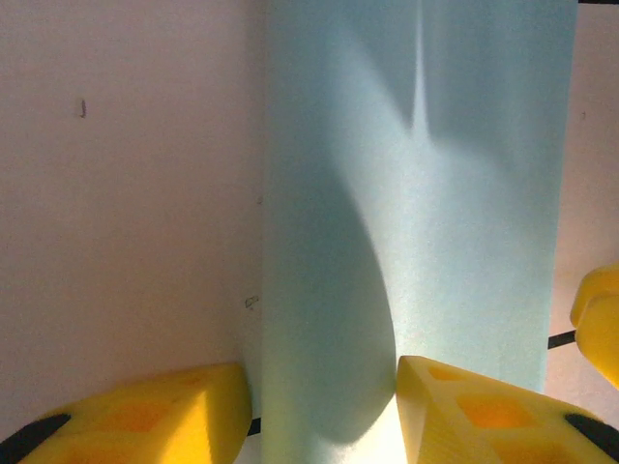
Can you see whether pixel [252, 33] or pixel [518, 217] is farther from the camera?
Pixel [518, 217].

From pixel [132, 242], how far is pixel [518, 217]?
9 centimetres.

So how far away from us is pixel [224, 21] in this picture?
7 centimetres.

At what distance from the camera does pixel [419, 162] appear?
9 centimetres.

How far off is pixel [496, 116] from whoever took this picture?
9 centimetres.

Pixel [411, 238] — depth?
9 centimetres.

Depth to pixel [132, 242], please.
8 centimetres.

